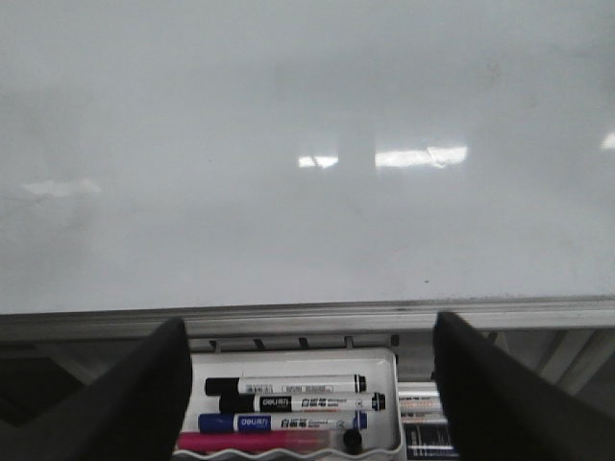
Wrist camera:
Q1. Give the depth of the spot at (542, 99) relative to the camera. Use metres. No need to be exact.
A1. Maybe 0.25 metres.

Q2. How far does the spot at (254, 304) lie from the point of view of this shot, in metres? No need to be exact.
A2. 0.29 metres or so.

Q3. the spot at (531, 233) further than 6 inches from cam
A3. yes

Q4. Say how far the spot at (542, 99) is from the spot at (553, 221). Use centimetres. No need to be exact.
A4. Straight line: 7 centimetres.

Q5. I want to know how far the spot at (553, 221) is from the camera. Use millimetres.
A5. Depth: 262 millimetres.

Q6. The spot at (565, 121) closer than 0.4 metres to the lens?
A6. yes

